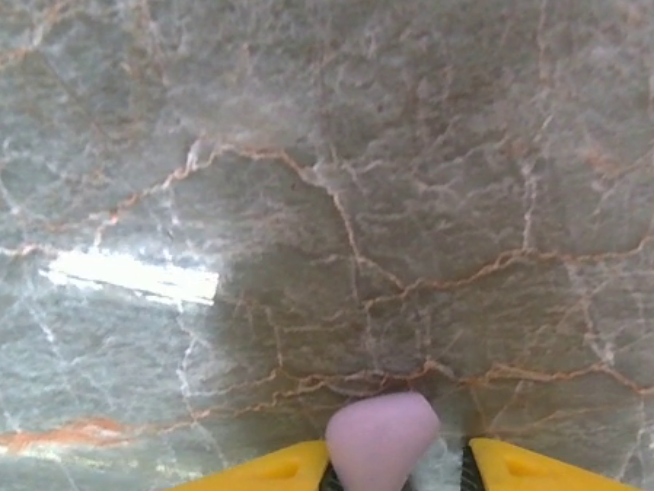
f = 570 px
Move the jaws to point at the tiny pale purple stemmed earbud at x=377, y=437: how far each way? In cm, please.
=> 0.4 centimetres left; 1.1 centimetres up
